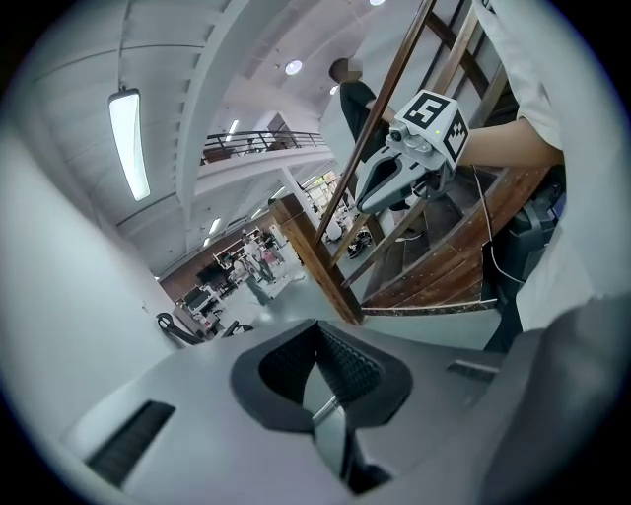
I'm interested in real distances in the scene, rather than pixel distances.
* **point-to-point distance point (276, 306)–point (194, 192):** 240 centimetres
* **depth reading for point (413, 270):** 87 centimetres
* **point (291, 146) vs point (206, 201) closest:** point (206, 201)
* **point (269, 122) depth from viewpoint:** 453 centimetres
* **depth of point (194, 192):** 196 centimetres
